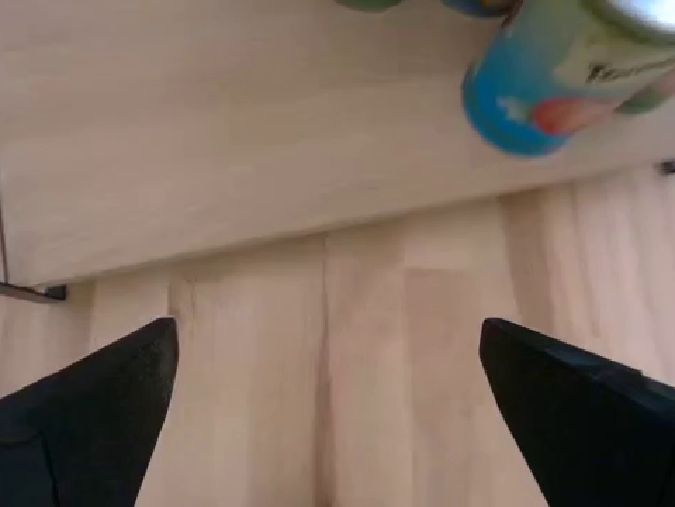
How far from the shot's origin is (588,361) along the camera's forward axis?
0.279 feet

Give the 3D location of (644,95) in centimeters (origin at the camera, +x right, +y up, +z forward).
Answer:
(16.1, 8.4, 25.6)

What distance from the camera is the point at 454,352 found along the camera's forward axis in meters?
0.275

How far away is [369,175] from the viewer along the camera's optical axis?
24.6 centimetres

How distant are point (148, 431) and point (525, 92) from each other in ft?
0.703

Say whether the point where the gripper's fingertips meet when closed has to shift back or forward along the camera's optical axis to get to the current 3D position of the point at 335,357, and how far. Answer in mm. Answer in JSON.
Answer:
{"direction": "forward", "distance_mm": 153}

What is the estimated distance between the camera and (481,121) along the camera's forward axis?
255 mm

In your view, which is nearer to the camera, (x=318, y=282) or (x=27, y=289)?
(x=27, y=289)

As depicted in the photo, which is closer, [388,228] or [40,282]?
[40,282]

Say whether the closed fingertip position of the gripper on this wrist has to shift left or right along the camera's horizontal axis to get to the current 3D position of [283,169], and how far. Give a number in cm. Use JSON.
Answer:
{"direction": "left", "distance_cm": 2.9}

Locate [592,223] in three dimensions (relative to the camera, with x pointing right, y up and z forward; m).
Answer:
(0.162, 0.019, 0.307)

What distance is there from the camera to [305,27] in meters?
0.260

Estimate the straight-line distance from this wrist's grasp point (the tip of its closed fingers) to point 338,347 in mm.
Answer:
158

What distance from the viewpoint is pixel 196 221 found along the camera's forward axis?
0.226 metres

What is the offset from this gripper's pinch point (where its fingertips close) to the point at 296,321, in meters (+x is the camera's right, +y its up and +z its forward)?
(-0.024, -0.020, 0.153)

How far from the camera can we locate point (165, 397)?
0.306 ft

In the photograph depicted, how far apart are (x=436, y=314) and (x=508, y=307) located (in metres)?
0.045

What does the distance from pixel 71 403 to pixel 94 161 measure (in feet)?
0.650

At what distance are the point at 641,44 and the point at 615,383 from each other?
0.506 ft

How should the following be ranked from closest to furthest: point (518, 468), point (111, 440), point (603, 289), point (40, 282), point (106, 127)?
point (111, 440), point (40, 282), point (106, 127), point (518, 468), point (603, 289)

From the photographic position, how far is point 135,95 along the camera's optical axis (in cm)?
23.7

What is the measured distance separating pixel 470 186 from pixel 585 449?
0.626ft

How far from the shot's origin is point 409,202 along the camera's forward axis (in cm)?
24.7

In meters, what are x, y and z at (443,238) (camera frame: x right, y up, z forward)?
(0.064, 0.009, 0.288)

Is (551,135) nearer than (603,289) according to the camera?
Yes

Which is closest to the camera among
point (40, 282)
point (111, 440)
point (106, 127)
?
point (111, 440)

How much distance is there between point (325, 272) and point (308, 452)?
0.101m
